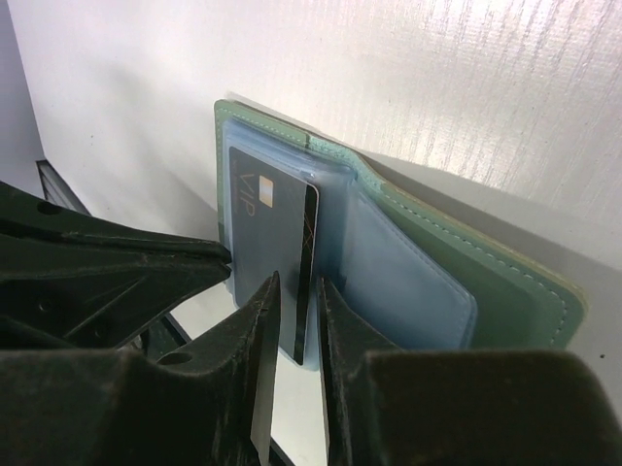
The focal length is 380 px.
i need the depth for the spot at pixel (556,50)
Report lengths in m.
Somewhere near 0.081 m.
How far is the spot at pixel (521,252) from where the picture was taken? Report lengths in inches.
Close to 3.8 in.
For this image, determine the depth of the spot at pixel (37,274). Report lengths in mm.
Maybe 150 mm.
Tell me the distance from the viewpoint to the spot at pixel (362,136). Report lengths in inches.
Its depth is about 4.9 in.
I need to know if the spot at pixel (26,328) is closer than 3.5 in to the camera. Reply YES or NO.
NO.
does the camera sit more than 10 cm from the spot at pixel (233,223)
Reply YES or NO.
YES.
